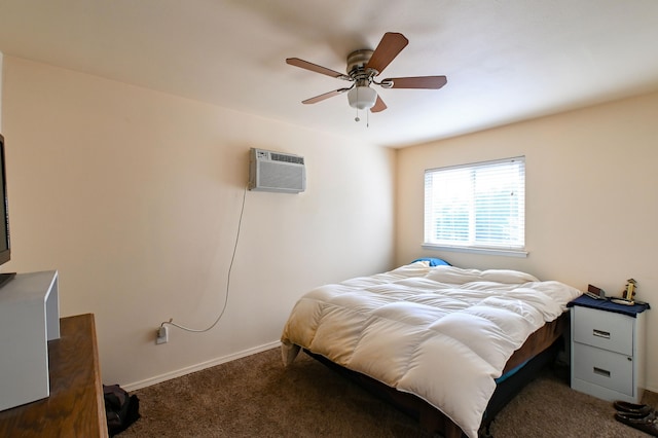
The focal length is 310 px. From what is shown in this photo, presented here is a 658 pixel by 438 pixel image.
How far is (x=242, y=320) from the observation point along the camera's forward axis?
293 cm

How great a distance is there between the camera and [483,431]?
5.95ft

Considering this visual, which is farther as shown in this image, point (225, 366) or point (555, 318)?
point (225, 366)

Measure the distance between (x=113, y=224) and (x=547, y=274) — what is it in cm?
385

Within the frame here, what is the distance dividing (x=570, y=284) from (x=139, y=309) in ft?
12.3

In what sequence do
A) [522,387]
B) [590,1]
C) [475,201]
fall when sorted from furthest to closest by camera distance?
[475,201] → [522,387] → [590,1]

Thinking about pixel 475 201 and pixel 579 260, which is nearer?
pixel 579 260

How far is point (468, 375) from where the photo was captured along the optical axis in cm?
146

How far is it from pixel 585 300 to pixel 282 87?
117 inches

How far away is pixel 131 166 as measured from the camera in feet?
7.72

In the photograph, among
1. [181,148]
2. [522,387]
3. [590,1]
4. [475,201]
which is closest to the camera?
[590,1]

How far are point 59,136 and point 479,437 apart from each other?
326cm

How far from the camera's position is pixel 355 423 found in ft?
6.30

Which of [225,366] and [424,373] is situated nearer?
[424,373]

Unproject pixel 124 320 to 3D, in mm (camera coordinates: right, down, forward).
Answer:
(-1531, 760, 2309)

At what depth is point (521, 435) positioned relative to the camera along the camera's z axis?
1.83m

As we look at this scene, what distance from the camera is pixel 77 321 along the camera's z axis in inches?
56.2

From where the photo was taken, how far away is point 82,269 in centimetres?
215

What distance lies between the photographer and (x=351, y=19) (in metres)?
1.58

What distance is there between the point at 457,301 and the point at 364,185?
6.89ft

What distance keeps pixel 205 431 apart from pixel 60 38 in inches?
96.7

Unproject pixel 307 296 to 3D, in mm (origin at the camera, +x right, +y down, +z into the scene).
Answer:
(-172, 633, 2508)

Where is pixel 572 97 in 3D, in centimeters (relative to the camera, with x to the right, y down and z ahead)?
(203, -102, 257)
